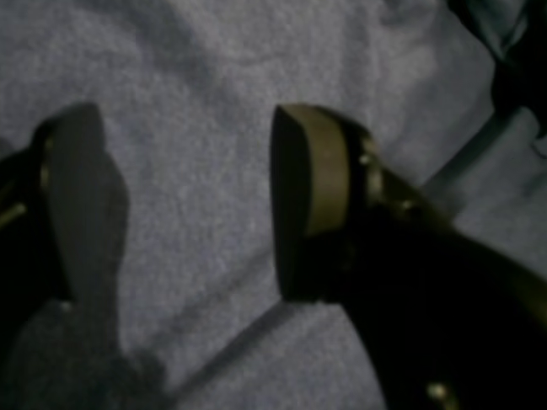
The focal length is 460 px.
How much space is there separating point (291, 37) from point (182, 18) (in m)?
0.06

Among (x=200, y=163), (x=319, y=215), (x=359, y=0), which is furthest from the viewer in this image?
(x=359, y=0)

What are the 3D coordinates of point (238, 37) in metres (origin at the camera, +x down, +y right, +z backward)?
(-0.079, -0.017, -0.211)

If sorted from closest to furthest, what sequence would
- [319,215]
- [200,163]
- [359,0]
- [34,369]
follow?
[319,215] → [34,369] → [200,163] → [359,0]

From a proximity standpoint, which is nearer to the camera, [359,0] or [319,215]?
[319,215]

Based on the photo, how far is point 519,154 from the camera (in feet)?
1.06

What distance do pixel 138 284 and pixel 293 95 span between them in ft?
0.38

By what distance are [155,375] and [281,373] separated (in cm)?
5.3

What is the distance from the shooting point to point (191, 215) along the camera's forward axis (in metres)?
0.18

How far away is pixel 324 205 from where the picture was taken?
8.6 centimetres

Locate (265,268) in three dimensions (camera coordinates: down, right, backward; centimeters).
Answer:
(2.6, -0.4, -19.4)

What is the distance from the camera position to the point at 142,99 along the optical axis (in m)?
0.18

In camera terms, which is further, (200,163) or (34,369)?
(200,163)

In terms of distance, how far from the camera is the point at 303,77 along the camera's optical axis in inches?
8.98

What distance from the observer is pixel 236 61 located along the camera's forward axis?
0.680ft

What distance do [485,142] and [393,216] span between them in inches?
9.96

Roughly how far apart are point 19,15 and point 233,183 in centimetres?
10.5

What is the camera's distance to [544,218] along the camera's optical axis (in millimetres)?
324

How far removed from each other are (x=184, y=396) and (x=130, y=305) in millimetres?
37

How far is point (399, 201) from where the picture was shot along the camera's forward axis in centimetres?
8.4

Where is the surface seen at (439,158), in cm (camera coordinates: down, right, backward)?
(-2.8, 9.5, -28.4)

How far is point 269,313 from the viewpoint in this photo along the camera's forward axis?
0.627ft

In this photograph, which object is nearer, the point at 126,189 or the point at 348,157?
the point at 348,157
